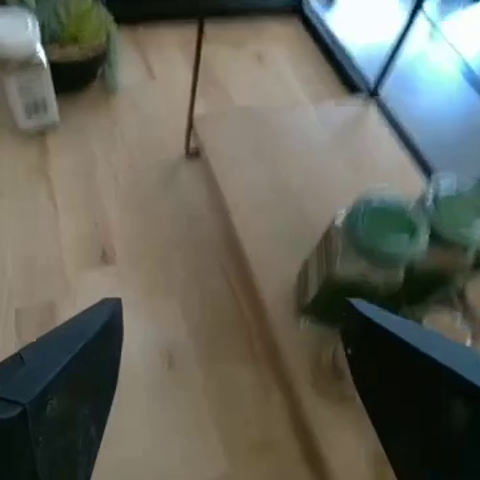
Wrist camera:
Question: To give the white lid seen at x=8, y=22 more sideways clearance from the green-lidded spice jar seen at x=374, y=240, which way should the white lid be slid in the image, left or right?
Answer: left

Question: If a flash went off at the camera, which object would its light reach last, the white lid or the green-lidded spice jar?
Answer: the white lid

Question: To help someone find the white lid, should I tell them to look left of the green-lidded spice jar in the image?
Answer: yes

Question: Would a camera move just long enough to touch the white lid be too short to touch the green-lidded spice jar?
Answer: no

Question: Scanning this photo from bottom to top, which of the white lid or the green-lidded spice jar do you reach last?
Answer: the white lid

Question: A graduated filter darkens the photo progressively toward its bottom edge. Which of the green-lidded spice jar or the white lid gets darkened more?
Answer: the green-lidded spice jar

